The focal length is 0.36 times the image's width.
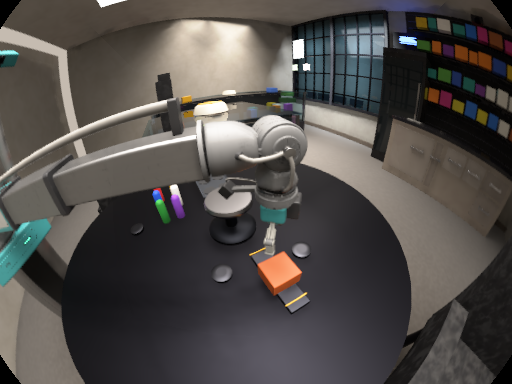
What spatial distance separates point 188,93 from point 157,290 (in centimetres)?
426.2

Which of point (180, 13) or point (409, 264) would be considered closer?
point (409, 264)

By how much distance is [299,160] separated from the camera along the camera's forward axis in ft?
0.762

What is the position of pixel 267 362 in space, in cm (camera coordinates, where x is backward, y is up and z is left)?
(-23.4, -31.6, -2.1)

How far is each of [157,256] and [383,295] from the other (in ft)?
1.991

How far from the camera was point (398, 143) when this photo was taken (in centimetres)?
207.4

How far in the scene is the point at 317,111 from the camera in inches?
170.69

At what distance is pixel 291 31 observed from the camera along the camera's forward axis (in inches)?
143.37

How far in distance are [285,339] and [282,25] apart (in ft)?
19.393

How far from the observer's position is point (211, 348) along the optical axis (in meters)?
0.257

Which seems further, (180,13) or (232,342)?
(180,13)

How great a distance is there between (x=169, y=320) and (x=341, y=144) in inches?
152.30

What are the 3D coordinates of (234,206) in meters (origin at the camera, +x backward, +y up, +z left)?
(-0.455, -0.036, 0.054)

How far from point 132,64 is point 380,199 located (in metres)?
5.016

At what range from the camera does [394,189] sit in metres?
1.989

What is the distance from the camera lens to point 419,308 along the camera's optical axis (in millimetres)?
741

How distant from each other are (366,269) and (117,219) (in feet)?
2.844

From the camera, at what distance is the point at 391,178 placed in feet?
7.314

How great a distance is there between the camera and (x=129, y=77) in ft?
8.834

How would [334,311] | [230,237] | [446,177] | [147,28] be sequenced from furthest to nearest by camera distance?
1. [147,28]
2. [446,177]
3. [230,237]
4. [334,311]

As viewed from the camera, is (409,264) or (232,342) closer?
(232,342)

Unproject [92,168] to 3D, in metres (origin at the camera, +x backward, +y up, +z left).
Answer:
(-0.169, 0.031, 0.213)

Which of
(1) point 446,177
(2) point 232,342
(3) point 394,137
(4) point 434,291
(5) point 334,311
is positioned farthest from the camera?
(3) point 394,137
